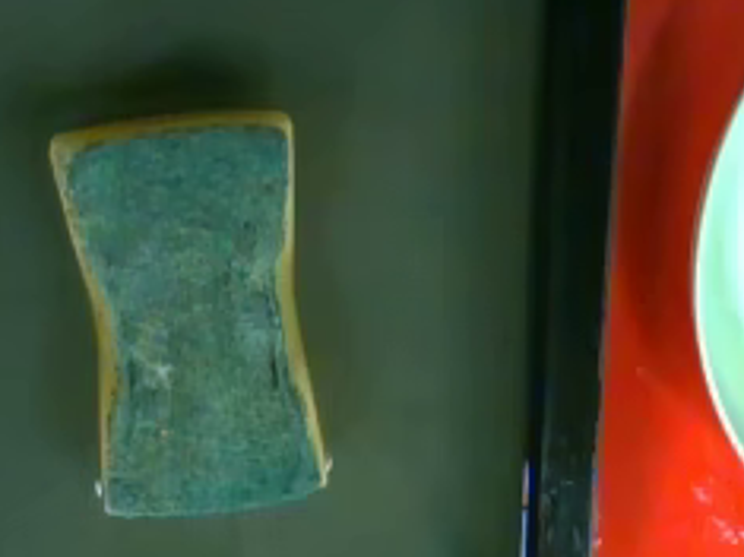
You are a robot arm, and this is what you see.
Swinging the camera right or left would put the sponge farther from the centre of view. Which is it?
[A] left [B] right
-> B
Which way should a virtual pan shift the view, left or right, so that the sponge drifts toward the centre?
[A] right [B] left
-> B
